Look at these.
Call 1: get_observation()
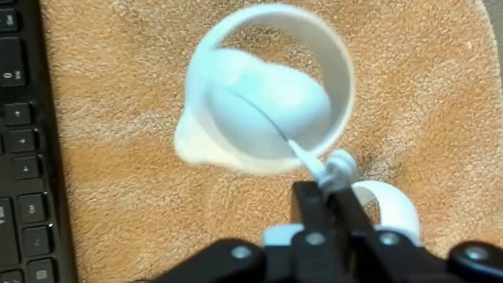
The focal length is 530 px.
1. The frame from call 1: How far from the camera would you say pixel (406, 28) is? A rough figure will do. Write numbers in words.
Forty-three centimetres
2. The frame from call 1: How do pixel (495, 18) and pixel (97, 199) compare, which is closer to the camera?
Pixel (97, 199)
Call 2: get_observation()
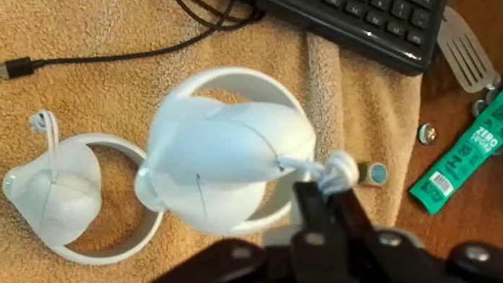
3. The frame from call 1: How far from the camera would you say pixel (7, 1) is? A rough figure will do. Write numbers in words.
Thirty-five centimetres
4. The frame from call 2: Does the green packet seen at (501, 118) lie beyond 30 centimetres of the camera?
Yes
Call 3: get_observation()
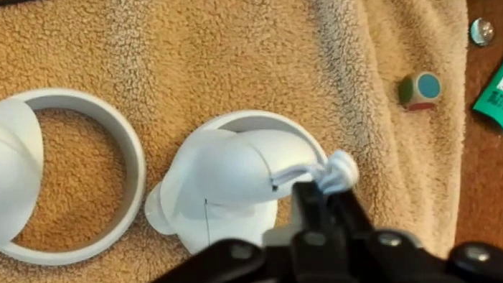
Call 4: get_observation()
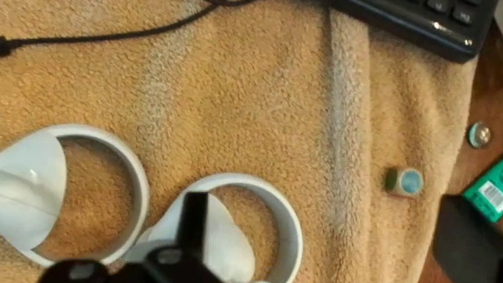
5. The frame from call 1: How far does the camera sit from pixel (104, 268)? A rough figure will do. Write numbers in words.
Forty centimetres
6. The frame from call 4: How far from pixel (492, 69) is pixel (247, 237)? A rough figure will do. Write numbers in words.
Twenty-three centimetres
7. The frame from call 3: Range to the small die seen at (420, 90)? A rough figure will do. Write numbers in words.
Thirty-three centimetres
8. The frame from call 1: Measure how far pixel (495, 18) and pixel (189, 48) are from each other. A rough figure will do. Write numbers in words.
One hundred twelve centimetres
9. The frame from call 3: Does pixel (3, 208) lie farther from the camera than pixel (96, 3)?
No
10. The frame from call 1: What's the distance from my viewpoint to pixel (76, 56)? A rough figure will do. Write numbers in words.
Thirty-eight centimetres
